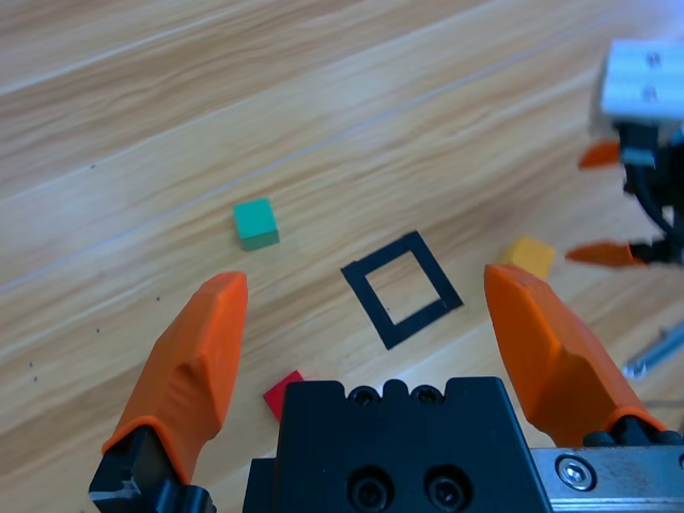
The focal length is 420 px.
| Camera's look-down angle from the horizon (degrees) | 71 |
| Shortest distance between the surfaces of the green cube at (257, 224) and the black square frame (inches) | 3.0 |
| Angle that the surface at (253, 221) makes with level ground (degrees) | 0 |
